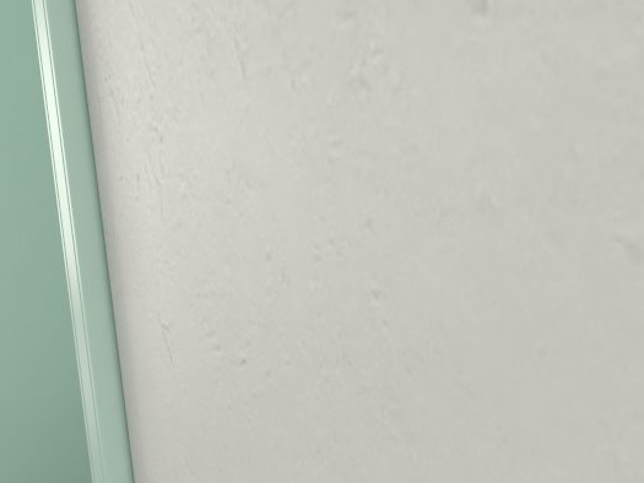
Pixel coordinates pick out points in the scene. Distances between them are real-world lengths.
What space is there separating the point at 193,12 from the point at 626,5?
30 centimetres

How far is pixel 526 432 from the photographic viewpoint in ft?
1.01

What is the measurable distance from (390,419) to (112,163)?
1.21 ft

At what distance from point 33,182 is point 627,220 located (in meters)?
1.36

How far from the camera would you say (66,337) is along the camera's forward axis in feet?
5.10

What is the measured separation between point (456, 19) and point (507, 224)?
0.20 ft

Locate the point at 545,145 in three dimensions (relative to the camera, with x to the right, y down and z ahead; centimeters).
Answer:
(6, -2, 28)

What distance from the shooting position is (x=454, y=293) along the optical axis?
1.10 feet

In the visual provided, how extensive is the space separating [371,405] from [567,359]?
0.12 metres

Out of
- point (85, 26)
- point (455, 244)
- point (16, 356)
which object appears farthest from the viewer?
point (16, 356)

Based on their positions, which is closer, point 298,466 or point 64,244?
point 298,466

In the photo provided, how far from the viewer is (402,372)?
1.22 feet

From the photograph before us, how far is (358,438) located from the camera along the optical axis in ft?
1.35

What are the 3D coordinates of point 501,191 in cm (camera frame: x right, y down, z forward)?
(5, -1, 30)

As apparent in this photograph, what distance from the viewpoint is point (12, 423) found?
153 centimetres

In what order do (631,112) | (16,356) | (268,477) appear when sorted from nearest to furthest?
1. (631,112)
2. (268,477)
3. (16,356)

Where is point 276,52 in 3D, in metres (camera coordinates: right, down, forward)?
(-0.02, -0.08, 0.43)

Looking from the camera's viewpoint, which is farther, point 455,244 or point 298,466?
point 298,466

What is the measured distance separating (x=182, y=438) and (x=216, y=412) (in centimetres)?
8

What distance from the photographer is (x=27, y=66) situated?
4.97 feet

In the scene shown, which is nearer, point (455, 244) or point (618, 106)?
point (618, 106)

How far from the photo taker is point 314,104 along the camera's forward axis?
406mm

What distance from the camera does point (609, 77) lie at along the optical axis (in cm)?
26
